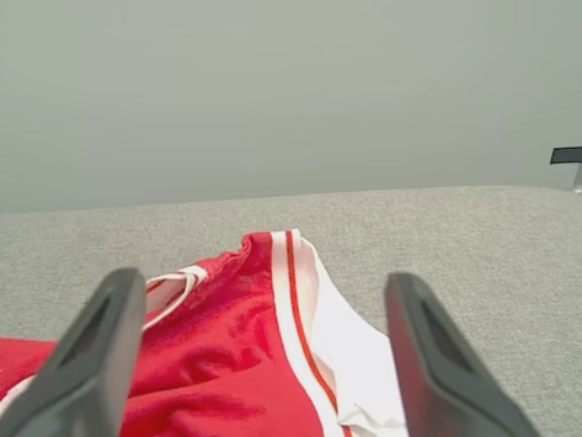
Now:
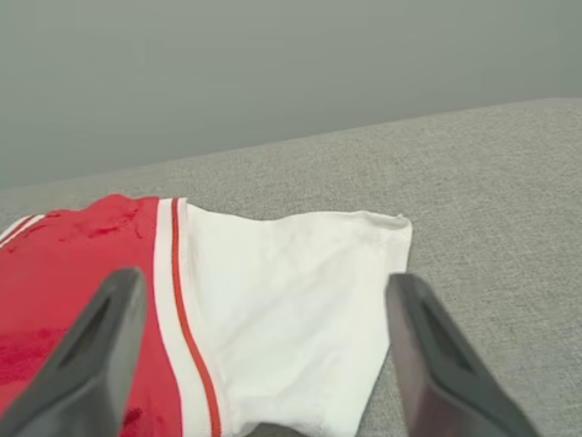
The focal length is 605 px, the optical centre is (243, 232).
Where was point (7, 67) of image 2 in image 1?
[18, 101]
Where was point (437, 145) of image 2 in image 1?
[403, 216]
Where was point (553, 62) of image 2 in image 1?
[514, 156]
